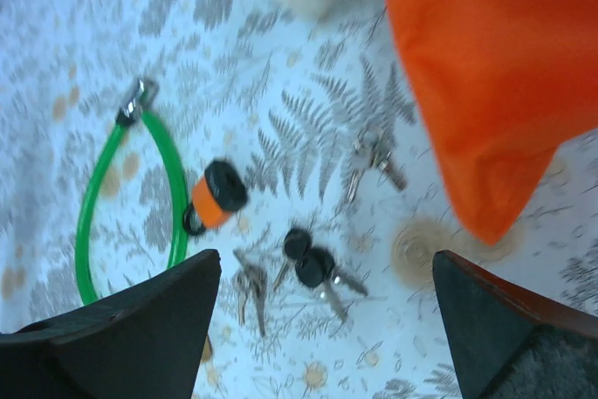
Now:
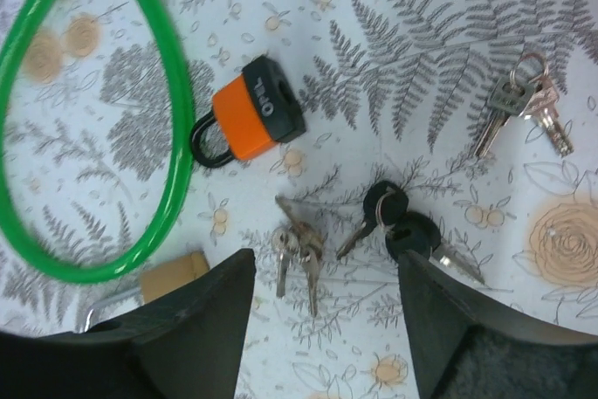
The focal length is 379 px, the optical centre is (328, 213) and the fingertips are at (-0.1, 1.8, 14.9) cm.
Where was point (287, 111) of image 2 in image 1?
[229, 191]
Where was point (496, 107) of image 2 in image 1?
[354, 165]
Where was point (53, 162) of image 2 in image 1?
[114, 249]
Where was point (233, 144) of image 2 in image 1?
[203, 218]
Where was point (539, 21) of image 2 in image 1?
[373, 104]
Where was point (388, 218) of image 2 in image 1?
[292, 254]
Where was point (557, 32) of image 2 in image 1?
[385, 109]
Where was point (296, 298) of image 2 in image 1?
[251, 324]
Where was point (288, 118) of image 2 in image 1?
[229, 195]
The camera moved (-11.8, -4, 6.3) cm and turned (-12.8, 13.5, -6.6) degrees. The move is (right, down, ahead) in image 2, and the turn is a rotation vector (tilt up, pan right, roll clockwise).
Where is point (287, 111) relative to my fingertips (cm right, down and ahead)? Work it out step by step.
In image 1: (229, 191)
Lens distortion: small
Without the rotation = (229, 191) rotated by (12.8, -13.5, 6.6) degrees = (127, 78)
Shift in x = 127 - 287 = -160 px
Pixels from centre = 127 - 328 = -201 px
Depth = (focal length * move right - pixels from centre * move ahead) / shift = (379 * (-11.8) - (-201) * 6.3) / (-160) = (-4472.2 - (-1266.3)) / (-160) = -3205.9 / (-160) = 20.0 cm
Right of the camera = (x - centre x) * depth / focal length = (287 - 328) * 20.0 / 379 = -2.2 cm
Down from the camera = (y - centre y) * depth / focal length = (111 - 213) * 20.0 / 379 = -5.4 cm
Offset = (right, down, depth) - fingertips = (-2.2, -5.4, 20.0) - (-0.1, 1.8, 14.9) = (-2.1, -7.2, 5.1) cm
Between the fingers? no
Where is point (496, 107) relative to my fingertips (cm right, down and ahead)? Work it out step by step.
In image 1: (354, 165)
Lens distortion: small
Without the rotation = (354, 165) rotated by (12.8, -13.5, 6.6) degrees = (274, 72)
Shift in x = 274 - 496 = -222 px
Pixels from centre = 274 - 328 = -54 px
Depth = (focal length * move right - pixels from centre * move ahead) / shift = (379 * (-11.8) - (-54) * 6.3) / (-222) = (-4472.2 - (-340.2)) / (-222) = -4132 / (-222) = 18.6 cm
Right of the camera = (x - centre x) * depth / focal length = (496 - 328) * 18.6 / 379 = 8.2 cm
Down from the camera = (y - centre y) * depth / focal length = (107 - 213) * 18.6 / 379 = -5.2 cm
Offset = (right, down, depth) - fingertips = (8.2, -5.2, 18.6) - (-0.1, 1.8, 14.9) = (8.3, -7.0, 3.7) cm
Between the fingers? no
